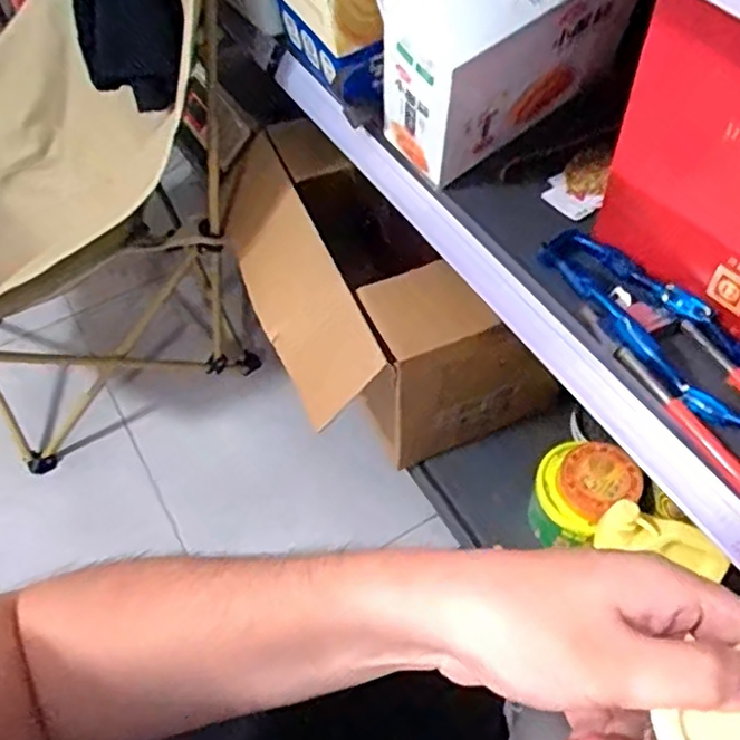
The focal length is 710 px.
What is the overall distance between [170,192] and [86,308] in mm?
421

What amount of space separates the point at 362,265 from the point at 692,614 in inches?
40.61

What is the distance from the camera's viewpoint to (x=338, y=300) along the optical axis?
128.2cm

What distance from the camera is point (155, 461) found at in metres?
1.335

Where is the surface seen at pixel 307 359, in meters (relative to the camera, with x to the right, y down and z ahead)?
(-0.113, -0.020, 1.382)

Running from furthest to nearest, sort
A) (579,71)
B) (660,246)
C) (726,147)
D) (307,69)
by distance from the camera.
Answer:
(307,69)
(579,71)
(660,246)
(726,147)

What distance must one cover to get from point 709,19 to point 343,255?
790 millimetres

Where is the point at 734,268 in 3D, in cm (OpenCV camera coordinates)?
(31.6, -8.7, 59.1)

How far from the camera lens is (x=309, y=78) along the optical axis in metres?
0.902

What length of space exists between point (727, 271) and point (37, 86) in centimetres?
107.6

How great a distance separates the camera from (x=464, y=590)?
257 millimetres

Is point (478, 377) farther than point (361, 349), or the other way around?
point (361, 349)

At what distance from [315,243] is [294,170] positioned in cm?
12.1

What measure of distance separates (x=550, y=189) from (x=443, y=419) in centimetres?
37.2

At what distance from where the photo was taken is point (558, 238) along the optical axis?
2.336ft

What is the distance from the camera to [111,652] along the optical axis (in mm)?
308

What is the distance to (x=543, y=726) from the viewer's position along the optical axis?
0.939 m

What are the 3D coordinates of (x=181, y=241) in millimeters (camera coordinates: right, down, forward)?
(-289, -201, 1135)

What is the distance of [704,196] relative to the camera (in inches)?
22.92

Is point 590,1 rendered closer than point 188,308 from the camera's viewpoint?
Yes

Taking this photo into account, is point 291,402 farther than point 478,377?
Yes

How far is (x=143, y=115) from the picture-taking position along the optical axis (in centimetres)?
109.3

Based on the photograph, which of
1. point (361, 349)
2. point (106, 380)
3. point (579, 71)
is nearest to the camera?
point (579, 71)
